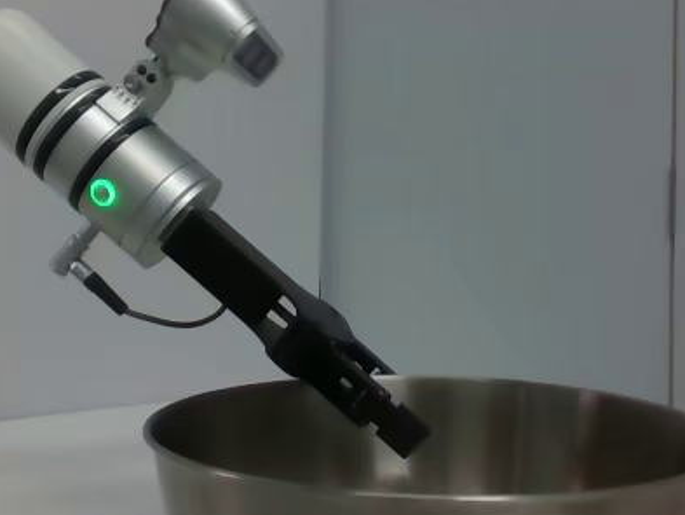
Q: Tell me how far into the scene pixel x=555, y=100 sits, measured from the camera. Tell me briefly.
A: The range from the camera to pixel x=555, y=100 is 81.5 centimetres.
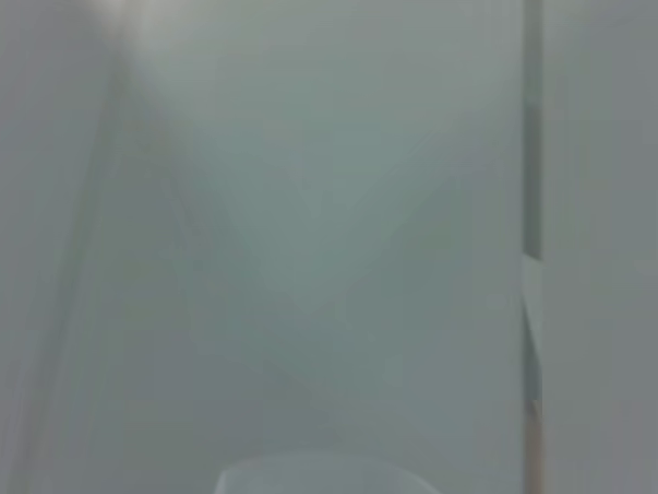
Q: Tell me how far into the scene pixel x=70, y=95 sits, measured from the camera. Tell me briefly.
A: The range from the camera to pixel x=70, y=95 is 66.9 centimetres.
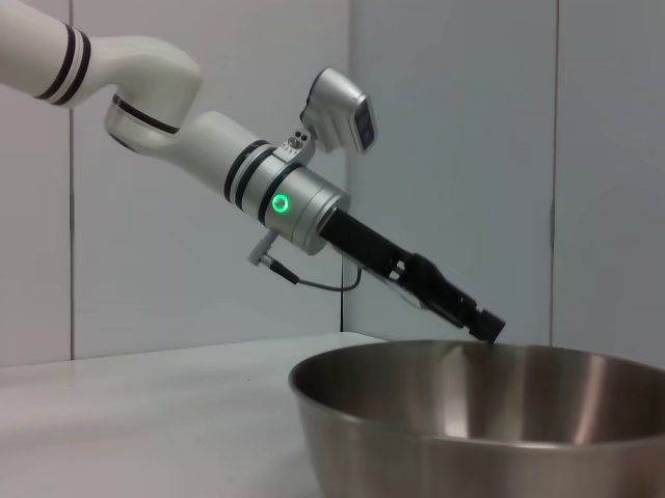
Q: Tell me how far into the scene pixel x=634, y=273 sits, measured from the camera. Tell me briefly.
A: The range from the camera to pixel x=634, y=273 is 64.2 centimetres.
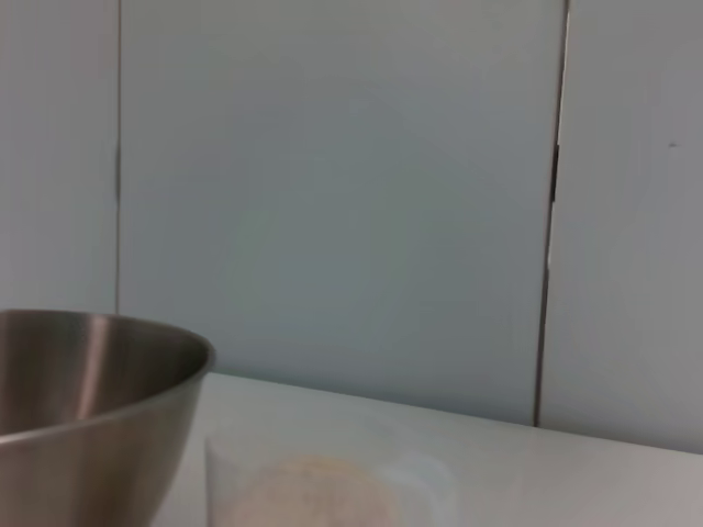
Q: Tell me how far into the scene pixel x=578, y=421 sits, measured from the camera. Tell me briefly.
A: The range from the camera to pixel x=578, y=421 is 49.6 centimetres.
